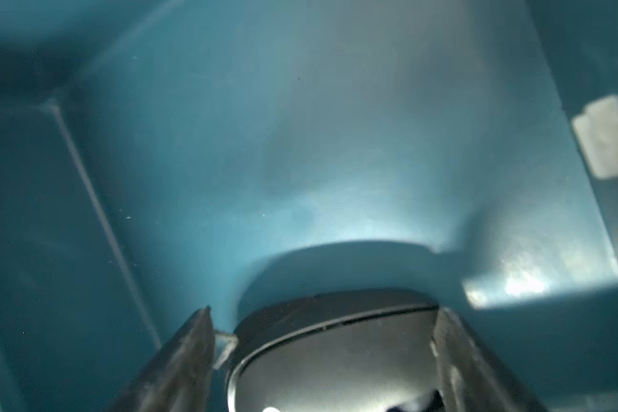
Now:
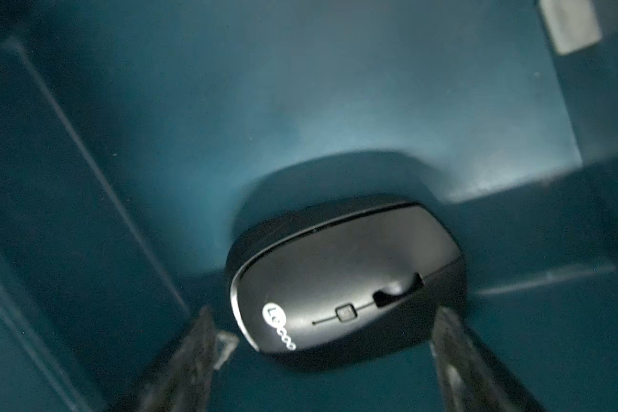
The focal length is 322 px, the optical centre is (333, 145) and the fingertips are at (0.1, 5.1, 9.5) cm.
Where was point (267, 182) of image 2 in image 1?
[278, 262]
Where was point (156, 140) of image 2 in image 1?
[174, 211]
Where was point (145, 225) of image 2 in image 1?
[150, 292]
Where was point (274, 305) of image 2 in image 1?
[275, 411]
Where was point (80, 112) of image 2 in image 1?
[102, 174]
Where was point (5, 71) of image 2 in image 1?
[38, 131]
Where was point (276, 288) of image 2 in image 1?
[279, 391]
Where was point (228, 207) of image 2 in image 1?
[236, 284]
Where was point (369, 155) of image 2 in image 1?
[387, 246]
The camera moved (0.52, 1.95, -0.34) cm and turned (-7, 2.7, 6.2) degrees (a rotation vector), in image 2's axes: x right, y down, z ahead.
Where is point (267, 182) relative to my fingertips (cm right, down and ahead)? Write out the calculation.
In image 1: (278, 262)
Lens distortion: small, but non-square pixels can throw off triangulation
Depth ≈ 13.9 cm
Right of the camera = (x - centre x) × depth / focal length = (267 - 333) × 13.9 / 322 = -2.8 cm
Down from the camera = (y - centre y) × depth / focal length = (182 - 145) × 13.9 / 322 = 1.6 cm
From the fingertips = (right, down, depth) - fingertips = (-2.8, 1.6, 13.9) - (0.1, 5.1, 9.5) = (-2.9, -3.5, 4.4) cm
Between the fingers? no
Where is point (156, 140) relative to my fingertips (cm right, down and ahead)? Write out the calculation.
In image 1: (174, 211)
Lens distortion: small, but non-square pixels can throw off triangulation
Depth ≈ 14.5 cm
Right of the camera = (x - centre x) × depth / focal length = (156 - 333) × 14.5 / 322 = -8.0 cm
Down from the camera = (y - centre y) × depth / focal length = (140 - 145) × 14.5 / 322 = -0.2 cm
From the fingertips = (right, down, depth) - fingertips = (-8.0, -0.2, 14.5) - (0.1, 5.1, 9.5) = (-8.1, -5.3, 5.0) cm
Between the fingers? no
